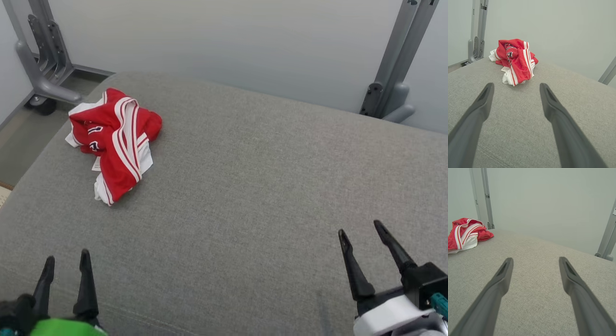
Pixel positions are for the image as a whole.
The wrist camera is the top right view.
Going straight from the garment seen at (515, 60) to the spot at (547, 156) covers 23 centimetres.
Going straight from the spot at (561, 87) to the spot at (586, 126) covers 13 centimetres.
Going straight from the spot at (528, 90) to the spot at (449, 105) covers 18 centimetres.
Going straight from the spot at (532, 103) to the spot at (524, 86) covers 6 centimetres.
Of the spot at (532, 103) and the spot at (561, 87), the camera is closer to the spot at (532, 103).
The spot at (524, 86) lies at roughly 31 centimetres from the camera.
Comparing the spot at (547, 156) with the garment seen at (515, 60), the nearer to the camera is the spot at (547, 156).
